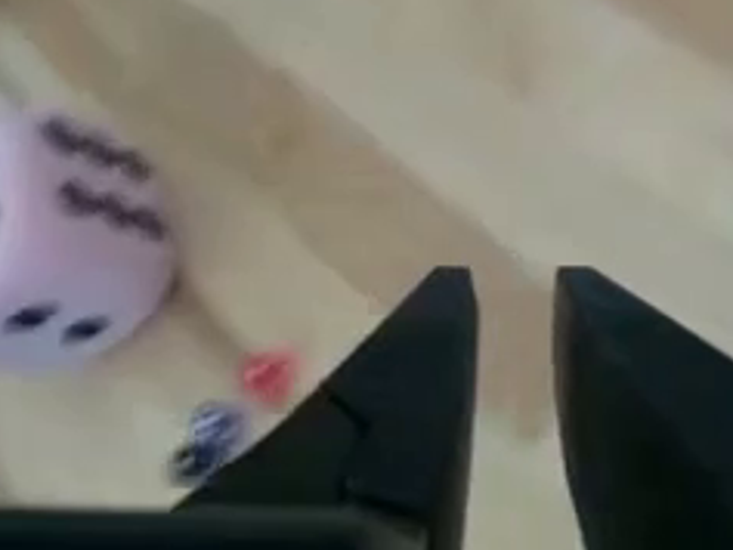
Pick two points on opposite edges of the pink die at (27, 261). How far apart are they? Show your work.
Real span ≈ 9.4 cm
Edges: (27, 118), (27, 366)
Span in pixels = 366 - 118 = 248 px
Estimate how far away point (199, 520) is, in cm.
3.5
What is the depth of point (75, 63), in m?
0.477
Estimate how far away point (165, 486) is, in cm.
37.7
